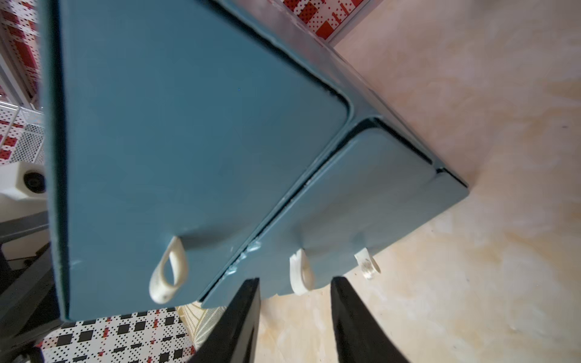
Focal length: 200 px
> What's the front-to-back distance from the surface at x=80, y=211 to the surface at x=425, y=301, relative to the camera? In centimeters, please. A rough figure will do.
11 cm
> How far from the camera would you say the surface at x=170, y=165 is? In centimeters, please. A rough figure will do.
6 cm
> Find the distance between the surface at x=193, y=287 and the surface at x=80, y=211. In centimeters, please. A rough figure will do.
9 cm
> Which is nearest the camera out of the surface at x=115, y=291 and the surface at x=193, y=287?
The surface at x=115, y=291
> Which one is farther, camera-wise: the surface at x=160, y=116 or the surface at x=282, y=161?
The surface at x=282, y=161
> What is the Euclidean distance between the surface at x=282, y=161 and the surface at x=115, y=291? In centimeters, please. A rough figure will do.
12 cm
